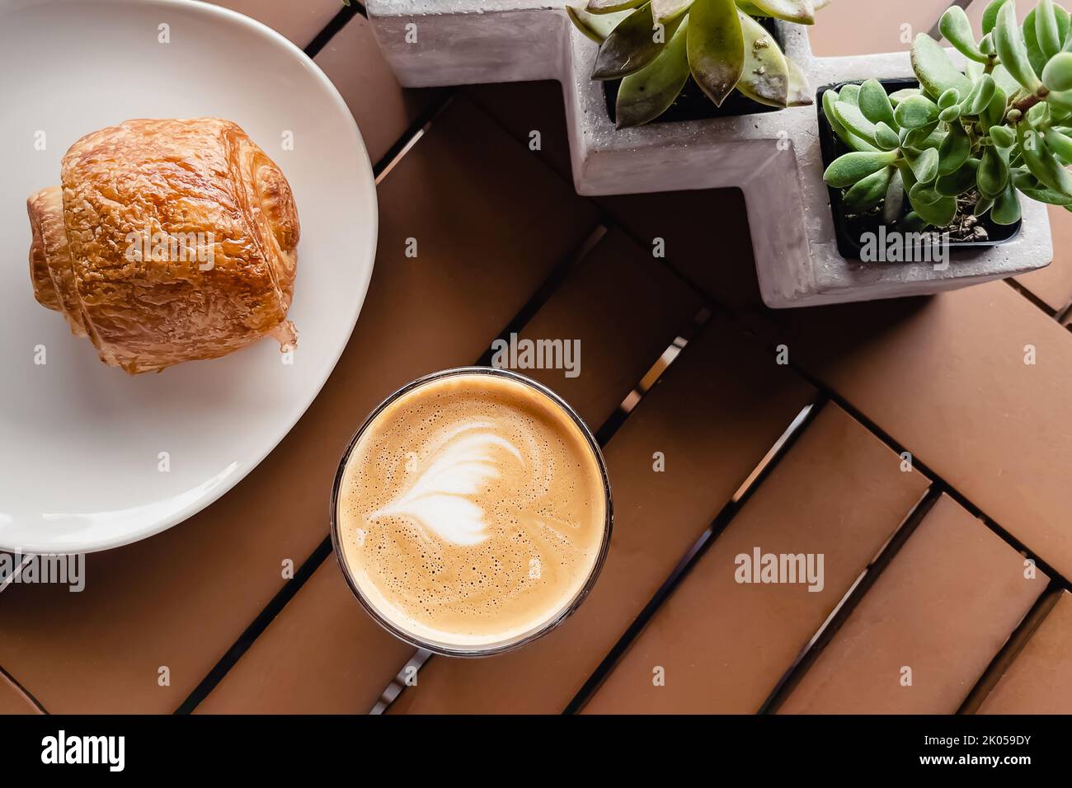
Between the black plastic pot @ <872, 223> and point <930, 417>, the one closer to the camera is the black plastic pot @ <872, 223>.
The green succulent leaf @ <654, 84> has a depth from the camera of 30 centimeters.
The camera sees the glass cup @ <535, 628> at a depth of 33 centimeters.
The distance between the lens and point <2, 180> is 36 centimeters.
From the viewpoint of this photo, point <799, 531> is 38 centimeters away.
